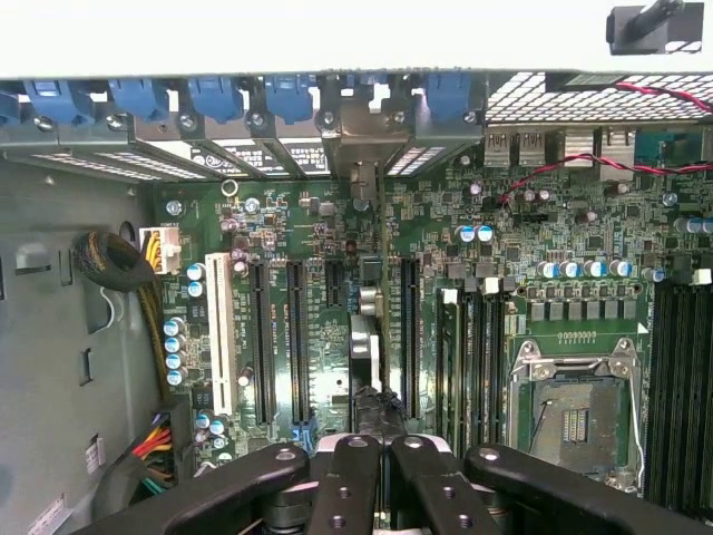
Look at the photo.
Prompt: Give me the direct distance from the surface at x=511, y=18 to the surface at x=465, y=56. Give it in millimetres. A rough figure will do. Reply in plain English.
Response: A straight line from the surface at x=511, y=18 to the surface at x=465, y=56 would be 12 millimetres long.

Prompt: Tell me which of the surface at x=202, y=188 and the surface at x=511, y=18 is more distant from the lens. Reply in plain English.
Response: Comparing how far the surface at x=202, y=188 and the surface at x=511, y=18 are from the camera, the farther is the surface at x=202, y=188.

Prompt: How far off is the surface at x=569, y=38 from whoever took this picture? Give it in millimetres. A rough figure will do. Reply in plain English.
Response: In this image, the depth of the surface at x=569, y=38 is roughly 85 millimetres.

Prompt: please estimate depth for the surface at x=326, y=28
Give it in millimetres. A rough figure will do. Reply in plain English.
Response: In this image, the depth of the surface at x=326, y=28 is roughly 84 millimetres.

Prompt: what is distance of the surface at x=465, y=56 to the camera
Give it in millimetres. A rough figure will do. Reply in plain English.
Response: From the viewpoint of this photo, the surface at x=465, y=56 is 85 millimetres away.

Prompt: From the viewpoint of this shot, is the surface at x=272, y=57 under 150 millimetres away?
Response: Yes

